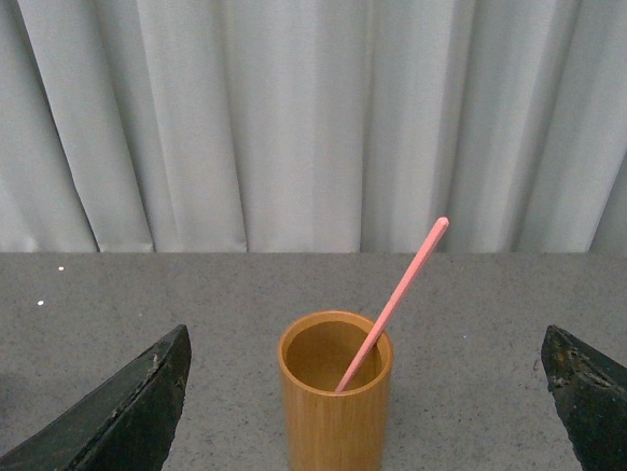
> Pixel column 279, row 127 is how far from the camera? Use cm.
About 55.5 centimeters.
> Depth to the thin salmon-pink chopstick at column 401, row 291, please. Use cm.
About 29.8 centimeters.
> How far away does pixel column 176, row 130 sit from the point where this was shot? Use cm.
About 53.3 centimeters.
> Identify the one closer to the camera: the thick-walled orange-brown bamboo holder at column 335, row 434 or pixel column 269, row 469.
The thick-walled orange-brown bamboo holder at column 335, row 434.
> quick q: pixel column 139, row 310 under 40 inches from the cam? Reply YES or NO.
YES.
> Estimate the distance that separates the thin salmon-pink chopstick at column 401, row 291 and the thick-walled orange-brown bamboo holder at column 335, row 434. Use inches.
About 4.2 inches.
